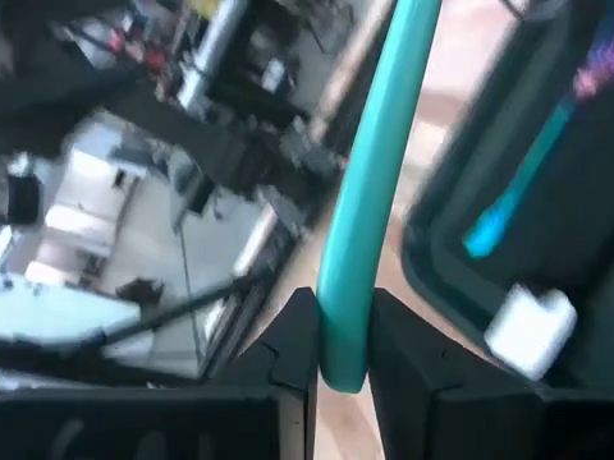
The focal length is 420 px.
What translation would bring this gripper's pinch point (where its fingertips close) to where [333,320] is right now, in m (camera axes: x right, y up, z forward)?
(-0.003, 0.000, -0.021)

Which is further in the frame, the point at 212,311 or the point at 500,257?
the point at 212,311

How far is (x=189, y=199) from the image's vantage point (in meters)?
1.05

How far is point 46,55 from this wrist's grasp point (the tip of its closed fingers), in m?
0.21

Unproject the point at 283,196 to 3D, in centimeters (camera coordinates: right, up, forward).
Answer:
(-3.4, 4.9, 60.2)

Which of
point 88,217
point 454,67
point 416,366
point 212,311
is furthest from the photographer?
point 88,217

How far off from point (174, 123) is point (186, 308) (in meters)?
0.25

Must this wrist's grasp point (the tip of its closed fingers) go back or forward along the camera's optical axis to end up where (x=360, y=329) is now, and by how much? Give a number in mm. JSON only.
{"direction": "back", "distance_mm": 21}

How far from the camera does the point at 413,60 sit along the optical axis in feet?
0.31

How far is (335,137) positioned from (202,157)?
7.20 inches

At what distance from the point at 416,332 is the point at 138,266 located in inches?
161.75

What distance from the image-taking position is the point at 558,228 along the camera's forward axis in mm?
278

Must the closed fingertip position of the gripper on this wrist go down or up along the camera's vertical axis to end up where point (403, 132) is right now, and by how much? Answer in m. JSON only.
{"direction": "up", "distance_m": 0.041}

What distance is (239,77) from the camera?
1019 millimetres

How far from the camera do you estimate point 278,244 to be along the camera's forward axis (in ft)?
1.98

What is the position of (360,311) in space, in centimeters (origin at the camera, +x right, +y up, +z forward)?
(1.1, -1.7, 8.8)

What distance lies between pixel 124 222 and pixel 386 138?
4.12m

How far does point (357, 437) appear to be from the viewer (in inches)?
14.38

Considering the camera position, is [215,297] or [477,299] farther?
[215,297]

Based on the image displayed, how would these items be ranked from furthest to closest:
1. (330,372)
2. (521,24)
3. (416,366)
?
1. (521,24)
2. (330,372)
3. (416,366)

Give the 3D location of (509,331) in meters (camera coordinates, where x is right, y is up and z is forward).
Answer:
(0.128, -0.064, 0.262)

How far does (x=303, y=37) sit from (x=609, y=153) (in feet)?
8.90

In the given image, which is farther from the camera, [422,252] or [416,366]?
[422,252]

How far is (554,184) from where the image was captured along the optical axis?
0.29 meters

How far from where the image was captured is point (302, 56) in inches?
107.91

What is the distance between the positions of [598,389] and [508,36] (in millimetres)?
283

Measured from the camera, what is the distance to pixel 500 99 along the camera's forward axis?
1.183 ft
